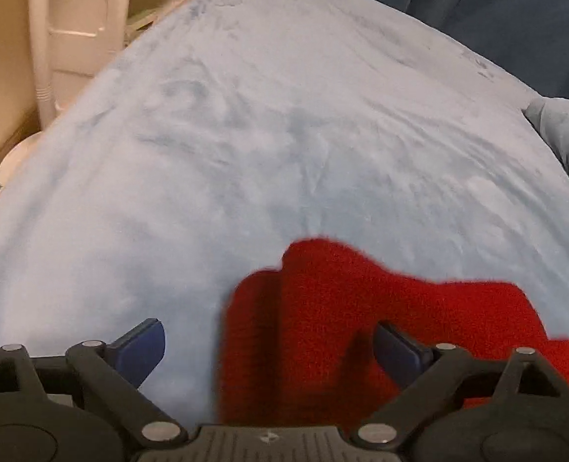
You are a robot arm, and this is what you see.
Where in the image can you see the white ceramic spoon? No white ceramic spoon in view
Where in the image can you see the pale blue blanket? column 282, row 163
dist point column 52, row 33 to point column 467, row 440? 0.959 m
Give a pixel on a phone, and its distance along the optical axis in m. Not found
